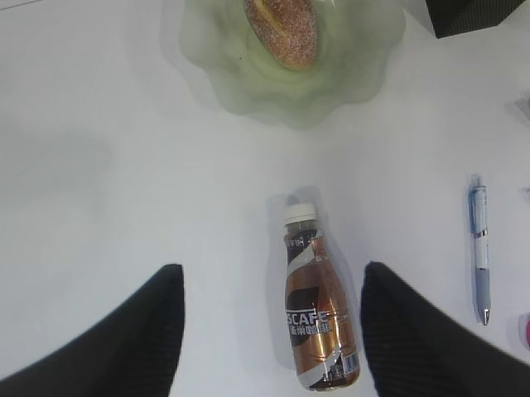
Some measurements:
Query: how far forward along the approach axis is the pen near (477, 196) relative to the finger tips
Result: 28.7 cm
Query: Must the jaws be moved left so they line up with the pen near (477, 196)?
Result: nope
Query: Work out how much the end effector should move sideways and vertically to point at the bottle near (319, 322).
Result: 4.4 cm right, 16.7 cm down
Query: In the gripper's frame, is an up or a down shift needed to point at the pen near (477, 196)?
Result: down
